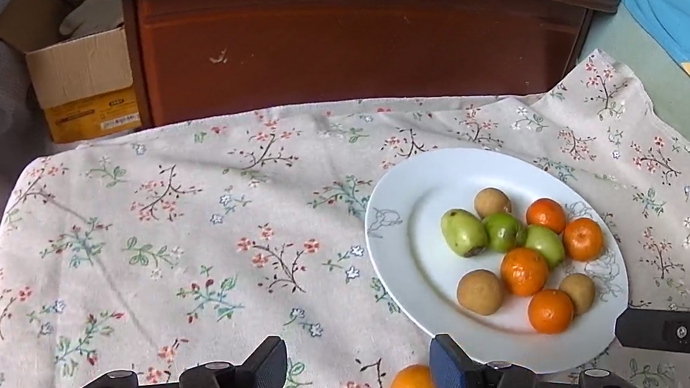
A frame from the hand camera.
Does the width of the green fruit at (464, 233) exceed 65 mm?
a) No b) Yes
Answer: a) No
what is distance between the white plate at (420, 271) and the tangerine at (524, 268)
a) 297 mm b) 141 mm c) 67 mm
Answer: c) 67 mm
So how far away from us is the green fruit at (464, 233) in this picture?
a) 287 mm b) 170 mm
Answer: a) 287 mm
